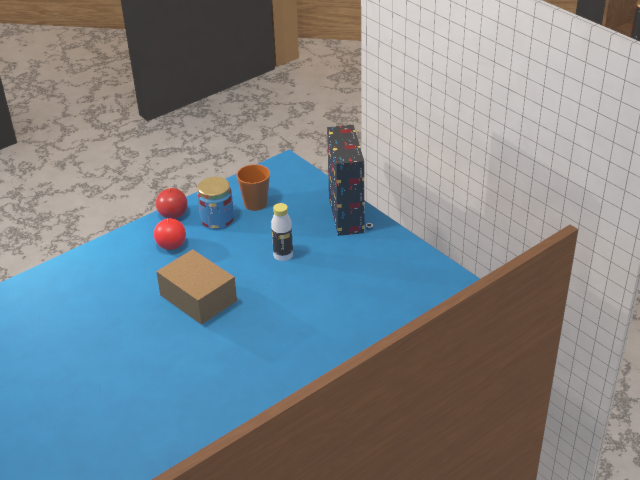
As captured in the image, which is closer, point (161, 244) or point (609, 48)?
point (609, 48)

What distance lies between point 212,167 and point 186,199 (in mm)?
1847

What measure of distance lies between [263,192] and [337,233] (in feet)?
0.668

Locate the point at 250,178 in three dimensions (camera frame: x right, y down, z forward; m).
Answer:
(-0.165, -0.146, 2.391)

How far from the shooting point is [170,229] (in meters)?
2.232

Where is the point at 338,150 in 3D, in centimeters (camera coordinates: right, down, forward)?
(4.1, -19.7, 221.2)

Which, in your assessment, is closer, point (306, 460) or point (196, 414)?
point (306, 460)

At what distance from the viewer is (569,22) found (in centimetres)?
200.9

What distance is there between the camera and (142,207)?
3.972 metres

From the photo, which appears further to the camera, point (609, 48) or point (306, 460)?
point (609, 48)

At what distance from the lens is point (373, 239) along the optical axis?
2283 mm

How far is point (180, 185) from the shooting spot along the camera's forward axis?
408.3 cm

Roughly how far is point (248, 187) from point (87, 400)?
2.142ft

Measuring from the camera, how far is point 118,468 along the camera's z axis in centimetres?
179.1

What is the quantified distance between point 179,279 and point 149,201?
1969 millimetres

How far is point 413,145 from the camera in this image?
259.0cm

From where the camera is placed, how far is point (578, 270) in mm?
2292
